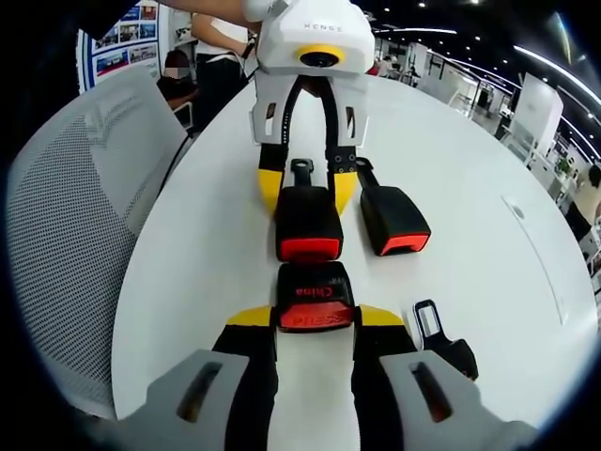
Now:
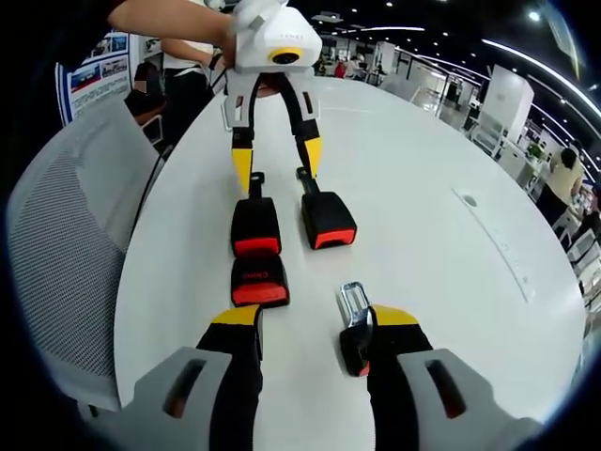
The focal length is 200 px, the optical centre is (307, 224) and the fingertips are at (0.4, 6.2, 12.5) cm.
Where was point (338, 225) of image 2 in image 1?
[411, 229]
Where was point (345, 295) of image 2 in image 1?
[417, 315]
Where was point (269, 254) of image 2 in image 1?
[325, 259]
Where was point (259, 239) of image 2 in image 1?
[315, 239]
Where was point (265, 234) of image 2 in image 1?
[321, 233]
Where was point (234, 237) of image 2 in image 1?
[279, 234]
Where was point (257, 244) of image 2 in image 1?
[313, 246]
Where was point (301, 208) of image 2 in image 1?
[361, 204]
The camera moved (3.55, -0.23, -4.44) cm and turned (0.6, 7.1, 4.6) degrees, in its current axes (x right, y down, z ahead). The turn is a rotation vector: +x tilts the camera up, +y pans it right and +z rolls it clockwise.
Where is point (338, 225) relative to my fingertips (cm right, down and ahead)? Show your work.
In image 1: (411, 229)
Lens distortion: too large to triangulate
Estimated depth ≈ 20.3 cm
Right of the camera = (x - centre x) · depth / focal length = (338 - 307) · 20.3 / 200 = 3.1 cm
Down from the camera = (y - centre y) · depth / focal length = (225 - 224) · 20.3 / 200 = 0.1 cm
Offset = (right, down, depth) - fingertips = (3.1, 0.1, 20.3) - (0.4, 6.2, 12.5) = (2.7, -6.1, 7.8) cm
Between the fingers? no
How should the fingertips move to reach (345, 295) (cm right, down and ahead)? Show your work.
In image 1: (417, 315)
Lens distortion: too large to triangulate
Estimated depth ≈ 17.6 cm
Right of the camera ≈ 3.6 cm
Down from the camera ≈ 6.6 cm
Offset = (right, down, depth) - fingertips = (3.6, 6.6, 17.6) - (0.4, 6.2, 12.5) = (3.2, 0.4, 5.1) cm
Between the fingers? no
